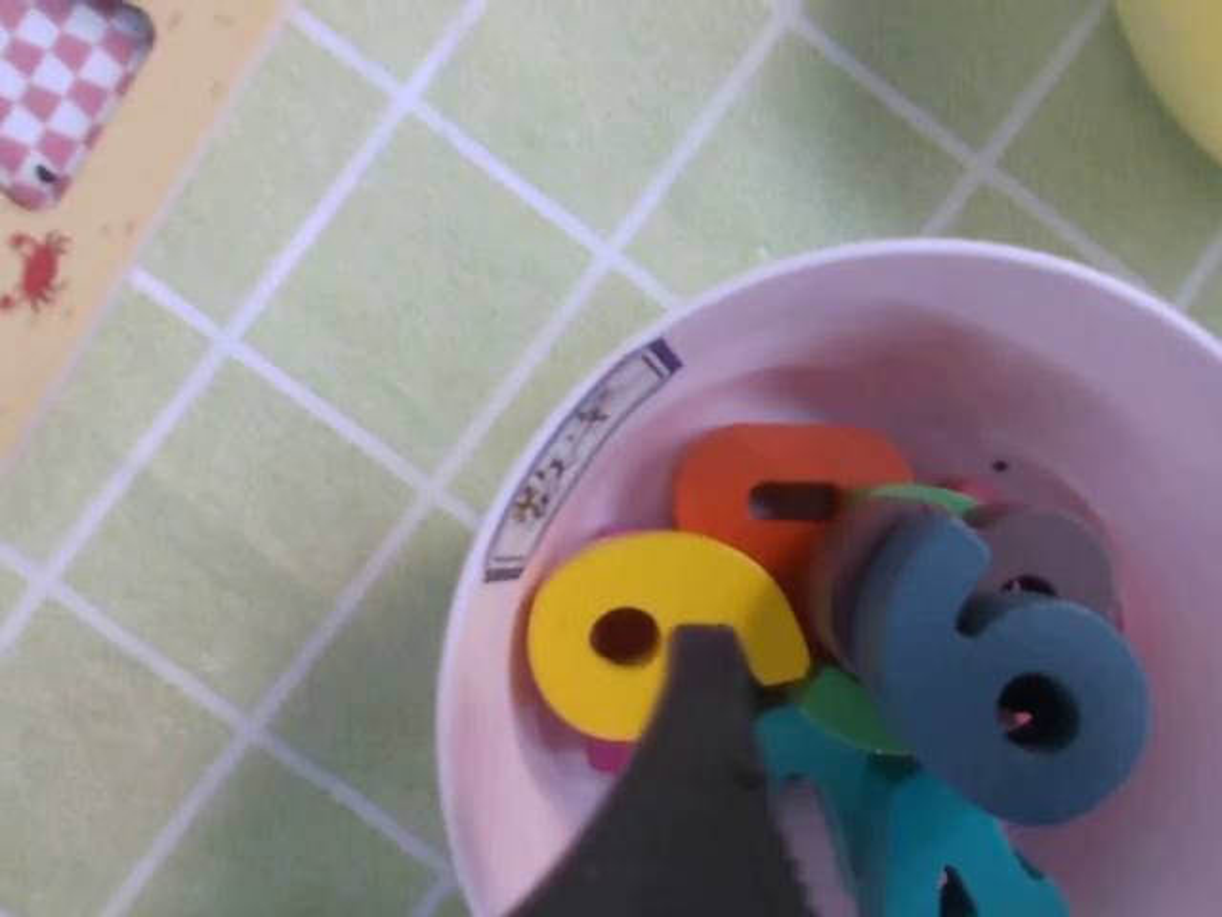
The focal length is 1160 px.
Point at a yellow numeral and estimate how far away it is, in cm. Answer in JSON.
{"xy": [650, 621], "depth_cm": 17.0}
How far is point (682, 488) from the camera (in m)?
0.173
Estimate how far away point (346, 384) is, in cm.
19.3
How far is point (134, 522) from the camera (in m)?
0.192
